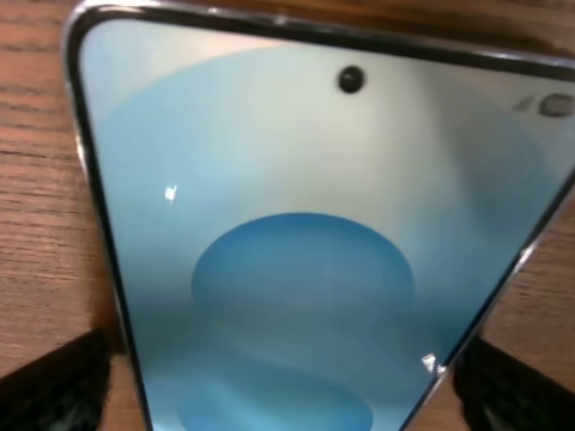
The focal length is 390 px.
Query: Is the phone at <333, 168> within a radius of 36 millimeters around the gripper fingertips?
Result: no
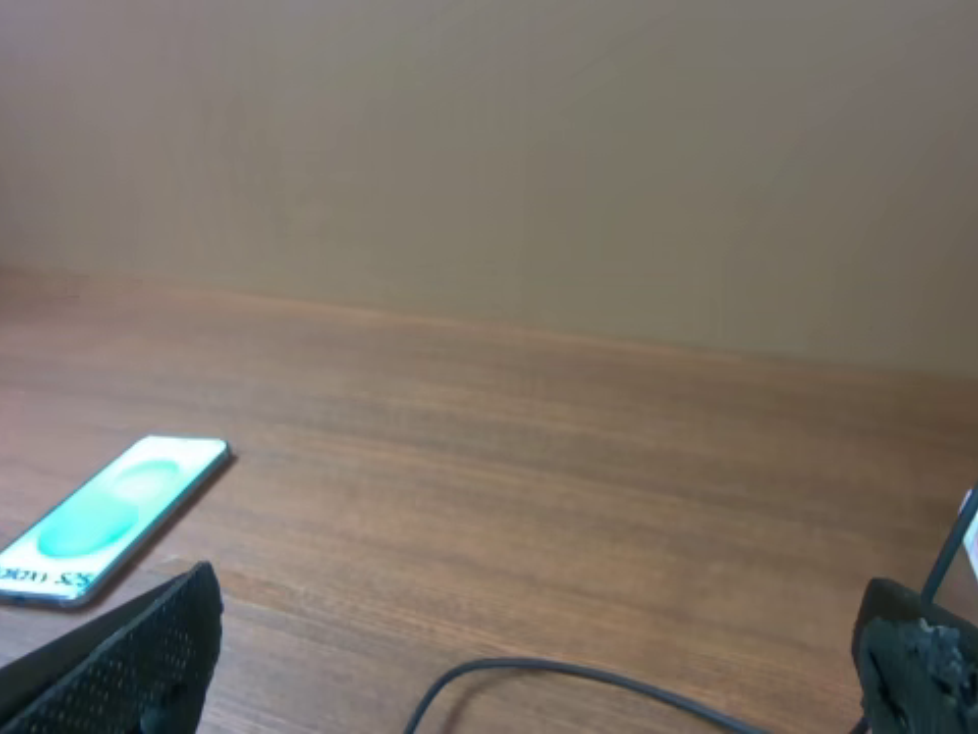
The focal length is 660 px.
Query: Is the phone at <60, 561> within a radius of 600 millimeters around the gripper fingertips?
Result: yes
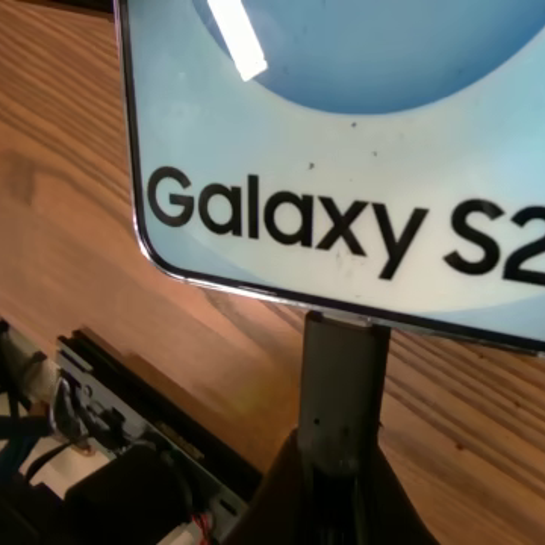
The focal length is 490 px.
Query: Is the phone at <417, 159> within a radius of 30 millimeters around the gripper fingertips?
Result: no
